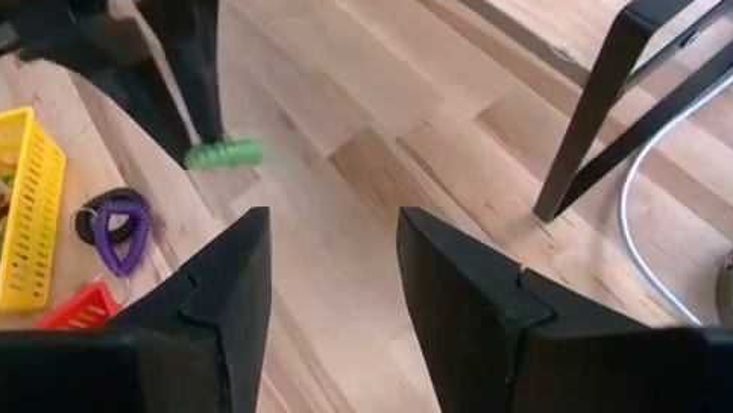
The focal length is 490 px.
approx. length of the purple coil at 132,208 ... 5.3 cm
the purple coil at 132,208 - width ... 3.6 cm
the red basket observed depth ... 29.3 cm
